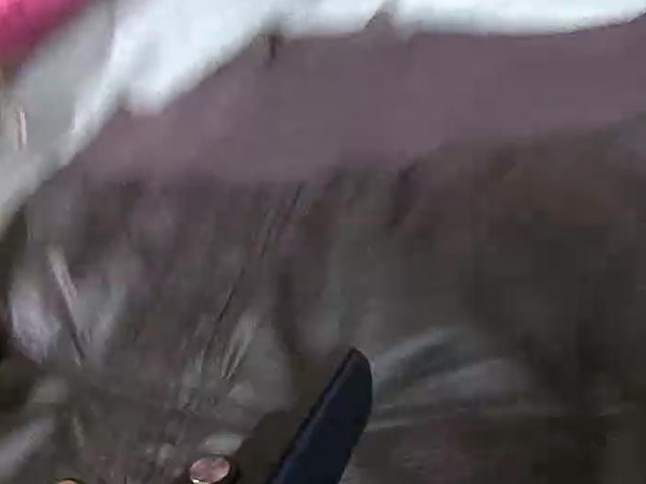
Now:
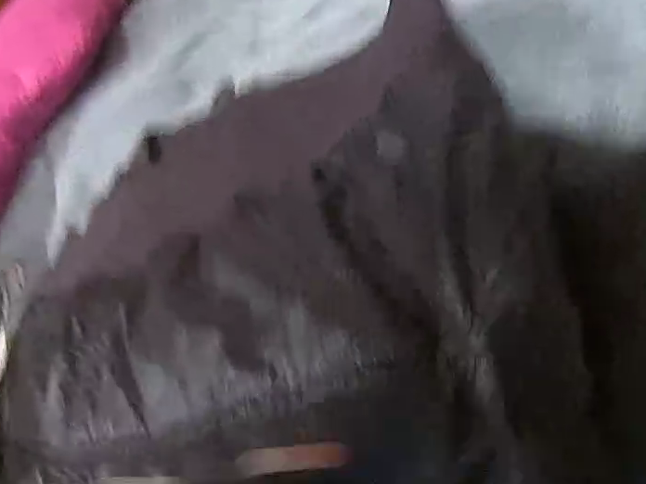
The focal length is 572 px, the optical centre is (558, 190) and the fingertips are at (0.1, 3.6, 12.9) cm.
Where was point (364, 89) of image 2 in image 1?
[634, 74]
